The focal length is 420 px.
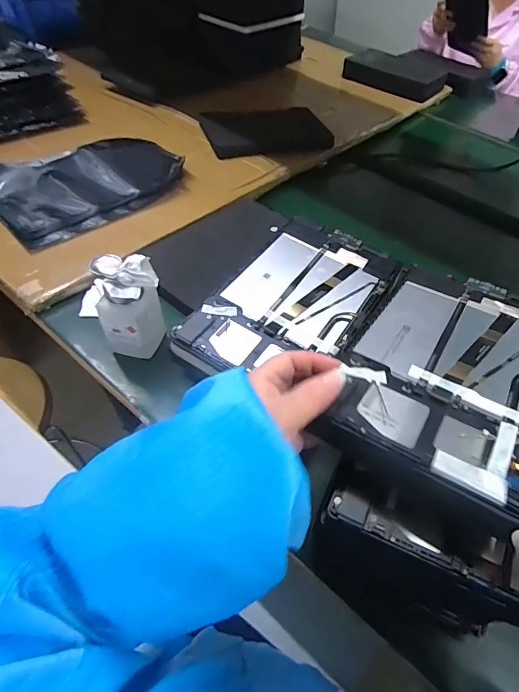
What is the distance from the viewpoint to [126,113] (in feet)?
2.84

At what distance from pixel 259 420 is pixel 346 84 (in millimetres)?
1151

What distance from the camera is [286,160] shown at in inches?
31.55

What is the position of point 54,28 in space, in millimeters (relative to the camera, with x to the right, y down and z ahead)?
(-495, -782, 1087)

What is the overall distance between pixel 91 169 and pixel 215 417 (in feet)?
2.16

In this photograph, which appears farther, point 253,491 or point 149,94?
point 149,94

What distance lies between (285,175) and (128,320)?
46.1 centimetres

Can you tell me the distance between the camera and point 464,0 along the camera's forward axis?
3.677 ft

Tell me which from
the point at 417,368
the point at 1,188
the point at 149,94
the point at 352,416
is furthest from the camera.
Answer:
the point at 149,94

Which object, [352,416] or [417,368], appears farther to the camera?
[417,368]

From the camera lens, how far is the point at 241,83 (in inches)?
45.94

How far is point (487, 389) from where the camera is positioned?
0.29 metres

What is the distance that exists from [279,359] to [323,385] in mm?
40

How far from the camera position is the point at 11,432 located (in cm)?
67.6

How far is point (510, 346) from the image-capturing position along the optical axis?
1.066ft

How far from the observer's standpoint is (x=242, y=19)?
106.2 centimetres

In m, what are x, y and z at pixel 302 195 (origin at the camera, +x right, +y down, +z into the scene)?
(0.088, -0.294, 0.812)

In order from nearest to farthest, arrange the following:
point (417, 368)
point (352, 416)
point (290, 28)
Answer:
point (352, 416)
point (417, 368)
point (290, 28)

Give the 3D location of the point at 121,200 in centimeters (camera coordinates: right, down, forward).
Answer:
(-21.4, -23.1, 69.3)

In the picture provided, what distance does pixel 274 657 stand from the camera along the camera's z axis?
388mm

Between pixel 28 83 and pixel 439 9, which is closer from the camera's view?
pixel 28 83

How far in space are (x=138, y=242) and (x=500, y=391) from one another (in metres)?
0.53

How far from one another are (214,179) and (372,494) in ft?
2.06
